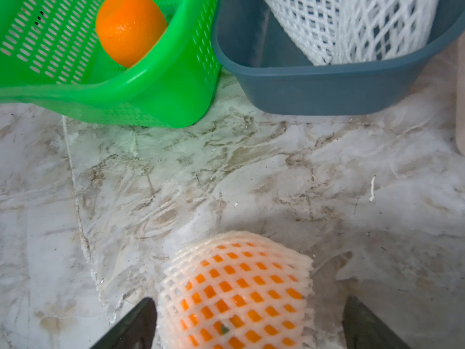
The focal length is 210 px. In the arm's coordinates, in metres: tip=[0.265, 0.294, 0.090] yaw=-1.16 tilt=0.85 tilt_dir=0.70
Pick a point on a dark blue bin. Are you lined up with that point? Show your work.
Dark blue bin: pixel (284, 84)
Going straight down, the gripper lands at: (256, 305)
Error right in the image ≈ 0.017 m
Error up in the image ≈ 0.130 m
Image right, in the arm's axes = (cos(yaw), sin(yaw)) = (cos(-1.16), sin(-1.16)) = (0.399, -0.917)
Image up, in the arm's axes = (-sin(yaw), cos(yaw)) = (0.917, 0.399)
Move = error right × image right + error up × image up = 0.017 × (0.399, -0.917) + 0.130 × (0.917, 0.399) = (0.126, 0.036) m
New position = tip + move = (0.265, 0.294) + (0.126, 0.036) = (0.391, 0.330) m
Distance to move = √(0.126² + 0.036²) = 0.131 m
Lined up (within 0.02 m)? 0.131 ≥ 0.02, so no
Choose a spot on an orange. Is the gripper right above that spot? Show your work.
Orange: pixel (131, 22)
Going straight down, the gripper lands at: (256, 305)
Error right in the image ≈ -0.130 m
Error up in the image ≈ 0.233 m
Image right, in the arm's axes = (cos(yaw), sin(yaw)) = (cos(-1.16), sin(-1.16)) = (0.399, -0.917)
Image up, in the arm's axes = (-sin(yaw), cos(yaw)) = (0.917, 0.399)
Move = error right × image right + error up × image up = -0.130 × (0.399, -0.917) + 0.233 × (0.917, 0.399) = (0.162, 0.212) m
New position = tip + move = (0.265, 0.294) + (0.162, 0.212) = (0.427, 0.506) m
Distance to move = √(0.162² + 0.212²) = 0.267 m
Lined up (within 0.02 m)? 0.267 ≥ 0.02, so no
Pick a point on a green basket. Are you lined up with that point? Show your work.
Green basket: pixel (37, 58)
Going straight down, the gripper lands at: (256, 305)
Error right in the image ≈ -0.263 m
Error up in the image ≈ 0.228 m
Image right, in the arm's axes = (cos(yaw), sin(yaw)) = (cos(-1.16), sin(-1.16)) = (0.399, -0.917)
Image up, in the arm's axes = (-sin(yaw), cos(yaw)) = (0.917, 0.399)
Move = error right × image right + error up × image up = -0.263 × (0.399, -0.917) + 0.228 × (0.917, 0.399) = (0.104, 0.332) m
New position = tip + move = (0.265, 0.294) + (0.104, 0.332) = (0.369, 0.626) m
Distance to move = √(0.104² + 0.332²) = 0.348 m
Lined up (within 0.02 m)? 0.348 ≥ 0.02, so no
